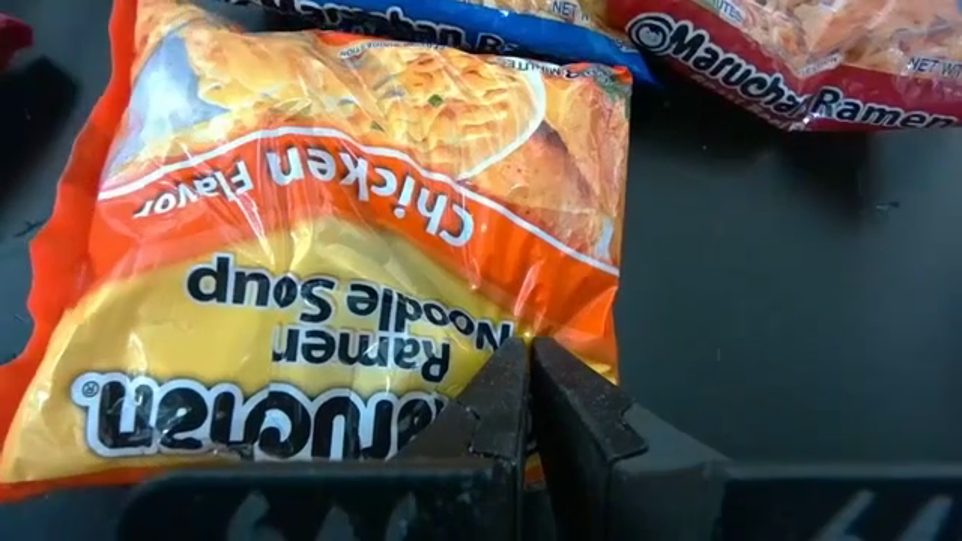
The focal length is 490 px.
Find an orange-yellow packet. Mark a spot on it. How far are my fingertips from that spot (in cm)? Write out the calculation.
Where the fingertips would meet: pixel (530, 360), depth ≈ 11.0 cm
Orange-yellow packet: pixel (341, 194), depth ≈ 9.2 cm
Forward = object depth - fingertip depth = 9.2 - 11.0 = -1.8 cm
Right of the fingertips ≈ -3.7 cm
Down from the fingertips ≈ -3.4 cm
Straight-line distance = √(forward² + right² + down²) = √((-1.8)² + (-3.7)² + (-3.4)²) = 5.3 cm
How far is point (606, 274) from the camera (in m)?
0.108
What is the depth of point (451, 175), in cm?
10.0
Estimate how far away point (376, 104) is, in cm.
10.2
